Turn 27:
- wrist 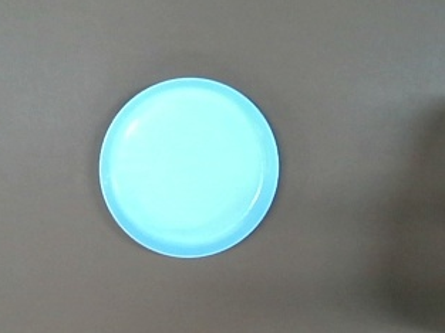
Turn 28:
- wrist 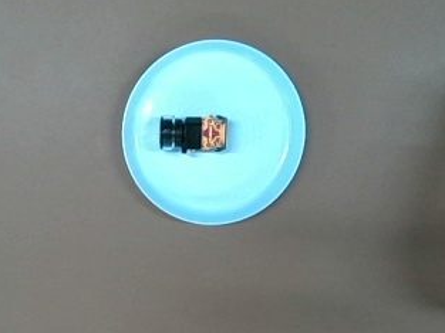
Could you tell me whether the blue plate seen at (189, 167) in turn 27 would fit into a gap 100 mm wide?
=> no
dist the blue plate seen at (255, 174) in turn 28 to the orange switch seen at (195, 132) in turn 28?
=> about 79 mm
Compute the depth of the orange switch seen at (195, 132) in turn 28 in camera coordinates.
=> about 553 mm
